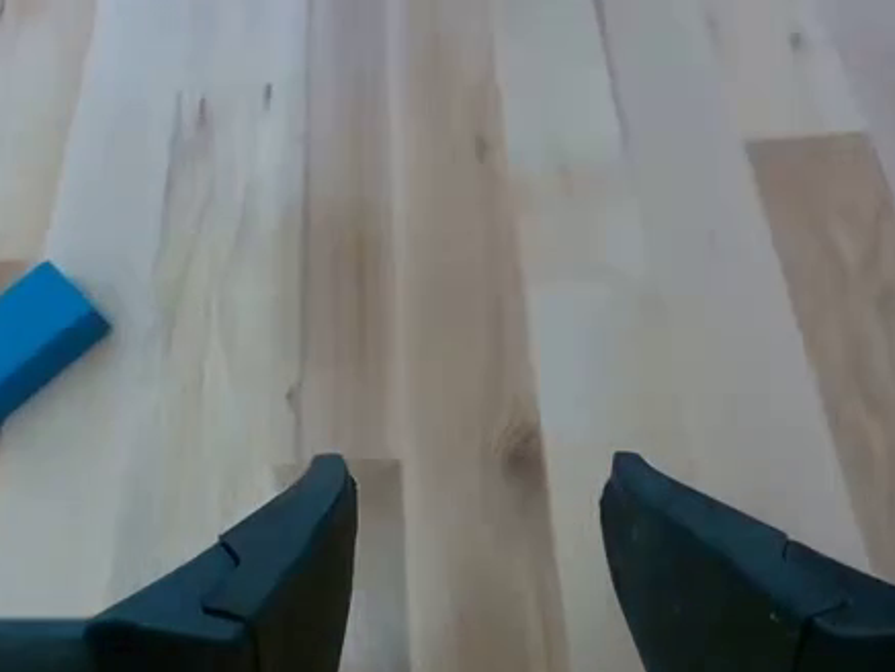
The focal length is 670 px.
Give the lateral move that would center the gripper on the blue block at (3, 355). Left by 143 mm.
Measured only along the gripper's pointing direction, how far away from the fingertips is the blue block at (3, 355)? 104 mm.
